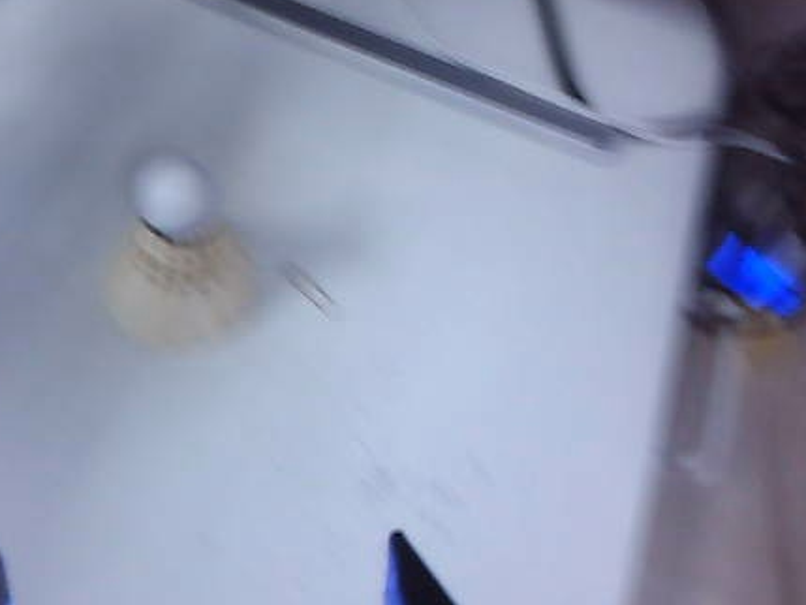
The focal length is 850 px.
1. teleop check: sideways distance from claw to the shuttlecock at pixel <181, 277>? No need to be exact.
3 centimeters to the left
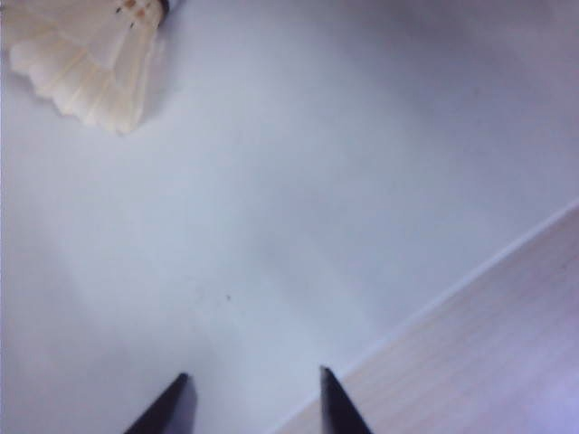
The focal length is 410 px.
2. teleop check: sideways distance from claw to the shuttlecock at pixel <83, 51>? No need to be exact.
8 centimeters to the left
